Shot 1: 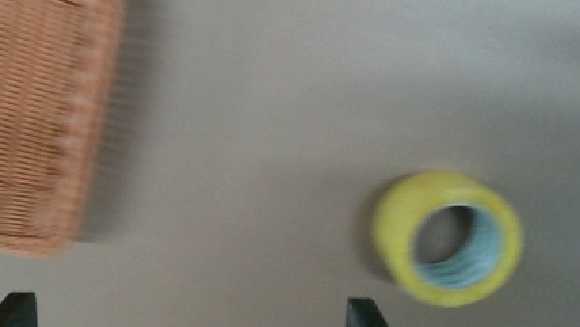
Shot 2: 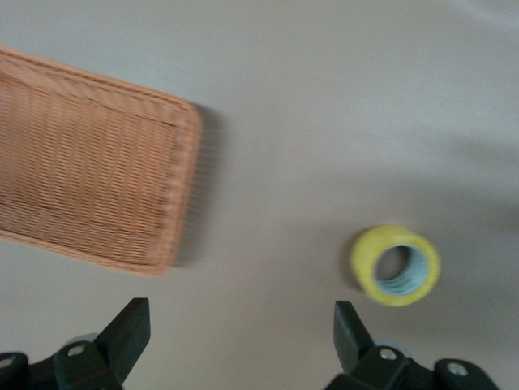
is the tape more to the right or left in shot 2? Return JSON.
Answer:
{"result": "right"}
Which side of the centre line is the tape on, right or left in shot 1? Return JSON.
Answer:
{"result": "right"}
